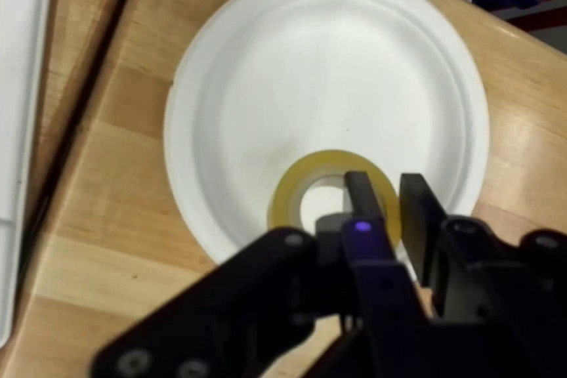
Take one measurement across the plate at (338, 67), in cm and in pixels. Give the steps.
Real size ~ 15.0 cm
Edges: (162, 134), (477, 72)
Size in the image = sqrt((477 - 162)**2 + (134 - 72)**2) = 321 px
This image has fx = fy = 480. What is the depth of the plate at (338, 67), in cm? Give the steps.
Depth = focal length * real size / size in the image = 480 * 15.0 / 321 = 22.4 cm
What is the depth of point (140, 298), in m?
0.219
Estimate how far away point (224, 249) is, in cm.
20.6
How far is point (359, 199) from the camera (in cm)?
14.5
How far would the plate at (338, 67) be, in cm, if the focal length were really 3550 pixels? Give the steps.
Depth = focal length * real size / size in the image = 3550 * 15.0 / 321 = 165.9 cm
